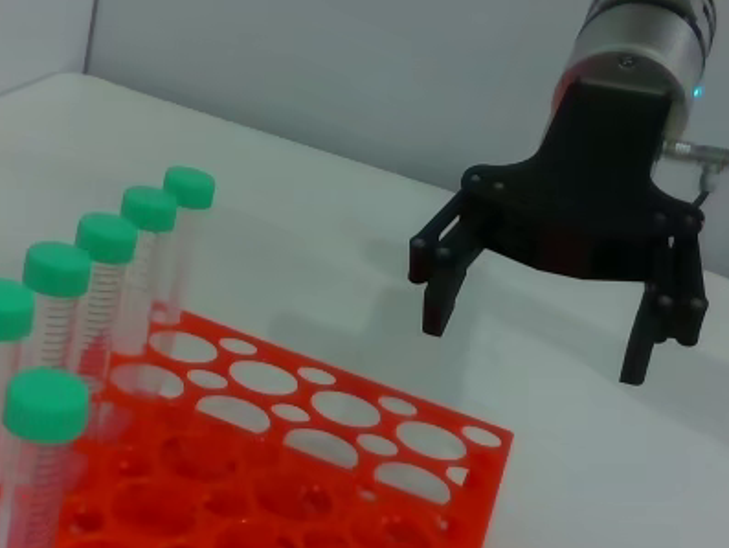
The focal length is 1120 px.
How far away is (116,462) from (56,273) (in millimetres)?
74

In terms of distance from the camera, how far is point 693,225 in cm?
50.0

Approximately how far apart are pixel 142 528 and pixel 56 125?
51.9cm

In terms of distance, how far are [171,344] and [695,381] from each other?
0.382 meters

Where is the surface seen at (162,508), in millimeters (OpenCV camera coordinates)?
(-66, 77, 358)

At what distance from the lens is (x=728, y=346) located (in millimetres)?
786

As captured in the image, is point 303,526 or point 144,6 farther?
point 144,6

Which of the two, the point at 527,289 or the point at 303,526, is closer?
the point at 303,526

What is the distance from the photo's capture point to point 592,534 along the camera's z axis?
0.518 meters

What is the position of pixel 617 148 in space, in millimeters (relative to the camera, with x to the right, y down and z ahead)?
(109, -54, 500)

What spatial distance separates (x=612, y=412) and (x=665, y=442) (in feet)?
0.107

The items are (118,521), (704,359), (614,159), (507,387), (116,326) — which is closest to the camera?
(118,521)

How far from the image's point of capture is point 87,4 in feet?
3.023

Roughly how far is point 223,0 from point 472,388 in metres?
0.450

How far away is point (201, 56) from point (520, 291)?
0.352 meters

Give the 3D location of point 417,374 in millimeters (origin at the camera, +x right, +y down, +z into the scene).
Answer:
(29, 55, 614)

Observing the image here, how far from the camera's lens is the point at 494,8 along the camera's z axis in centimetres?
89.6

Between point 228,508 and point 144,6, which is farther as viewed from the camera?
point 144,6

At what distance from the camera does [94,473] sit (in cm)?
36.8

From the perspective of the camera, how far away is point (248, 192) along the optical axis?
797mm

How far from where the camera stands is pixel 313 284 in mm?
684

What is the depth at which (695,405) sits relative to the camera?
0.681m

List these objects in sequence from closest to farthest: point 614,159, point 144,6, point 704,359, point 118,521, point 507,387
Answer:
point 118,521 → point 614,159 → point 507,387 → point 704,359 → point 144,6
